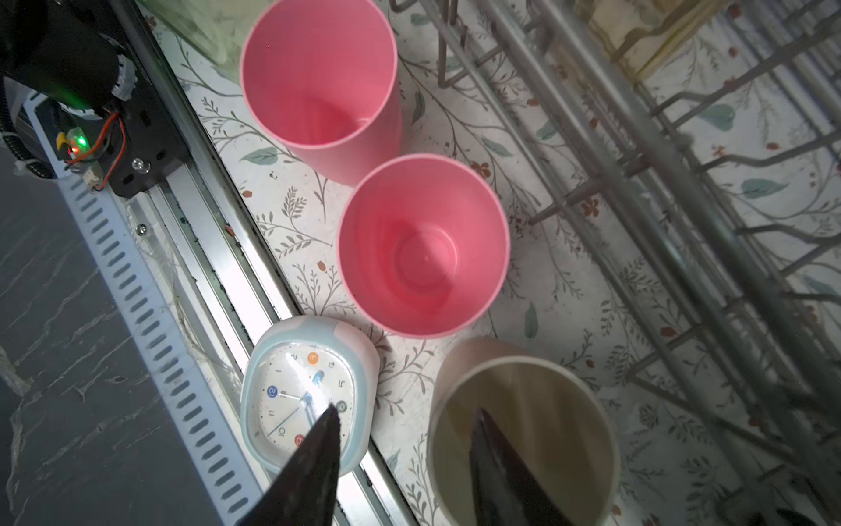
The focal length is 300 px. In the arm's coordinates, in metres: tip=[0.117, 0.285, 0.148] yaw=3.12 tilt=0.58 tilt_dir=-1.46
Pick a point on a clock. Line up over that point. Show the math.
Clock: at (291, 400)
Going straight down, the gripper lands at: (417, 344)
Error right in the image ≈ -0.088 m
Error up in the image ≈ -0.033 m
Image right, in the arm's axes = (cos(yaw), sin(yaw)) = (cos(3.12), sin(3.12)) = (-1.000, 0.022)
Image up, in the arm's axes = (-sin(yaw), cos(yaw)) = (-0.022, -1.000)
Move = error right × image right + error up × image up = -0.088 × (-1.000, 0.022) + (-0.033) × (-0.022, -1.000) = (0.089, 0.031) m
Goal = tip + move = (0.117, 0.285) + (0.089, 0.031) = (0.206, 0.316) m
Length of the move = √(0.089² + 0.031²) = 0.094 m
Lined up already (within 0.02 m)? 0.094 ≥ 0.02, so no
